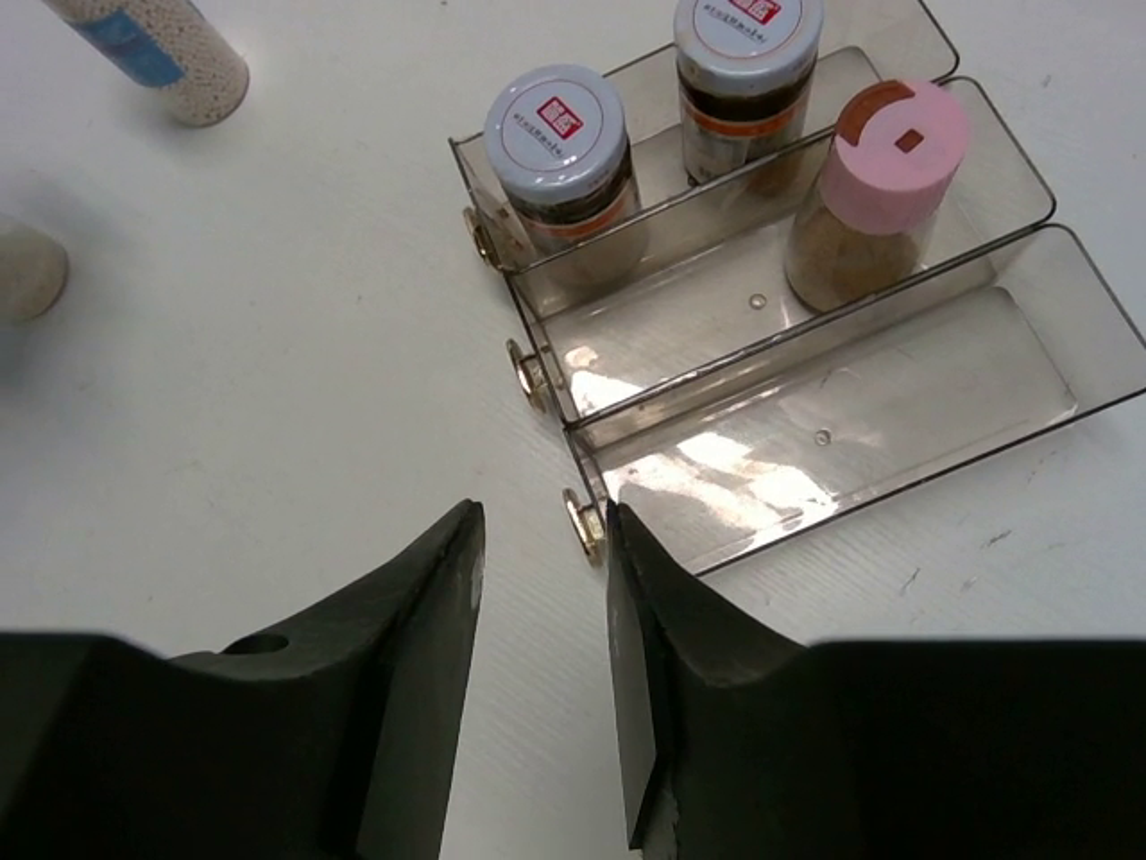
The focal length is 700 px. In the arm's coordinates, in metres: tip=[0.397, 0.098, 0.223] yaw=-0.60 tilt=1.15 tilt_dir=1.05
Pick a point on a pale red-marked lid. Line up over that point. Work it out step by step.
Pale red-marked lid: at (901, 142)
Spot straight below the gripper: (635, 580)
Gap right in the picture: about 0.112 m
Gap up in the picture: about 0.148 m
Picture right, in the arm's axes = (cos(yaw), sin(yaw)) = (cos(-0.60), sin(-0.60)) = (0.825, -0.565)
Picture up, in the arm's axes = (-sin(yaw), cos(yaw)) = (0.565, 0.825)
Move = gap right * picture right + gap up * picture up = 0.112 * (0.825, -0.565) + 0.148 * (0.565, 0.825) = (0.176, 0.059) m
Goal = tip + move = (0.397, 0.098) + (0.176, 0.059) = (0.573, 0.157) m
Length of the move = sqrt(0.176^2 + 0.059^2) = 0.186 m
Lined up to begin with (within 0.02 m)? 0.186 >= 0.02, so no
